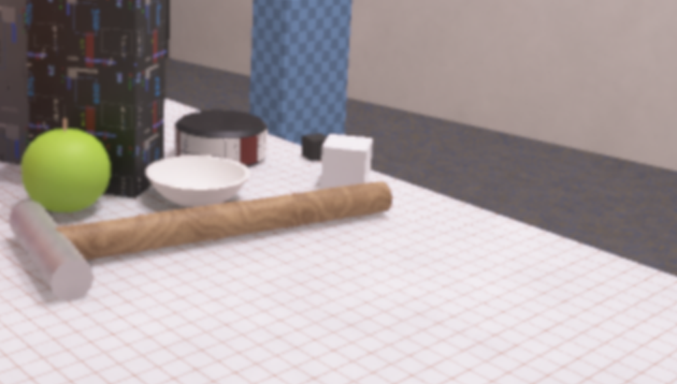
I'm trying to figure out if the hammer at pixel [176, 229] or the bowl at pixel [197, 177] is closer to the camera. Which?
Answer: the hammer
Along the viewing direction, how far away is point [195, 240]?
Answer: 64.8 centimeters
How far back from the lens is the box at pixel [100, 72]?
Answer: 70.5 centimeters
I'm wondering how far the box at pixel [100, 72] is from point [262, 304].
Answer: 24.7 centimeters
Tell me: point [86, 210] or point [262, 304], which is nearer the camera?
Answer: point [262, 304]
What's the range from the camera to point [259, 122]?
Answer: 84.0 centimeters
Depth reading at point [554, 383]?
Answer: 51.8 centimeters
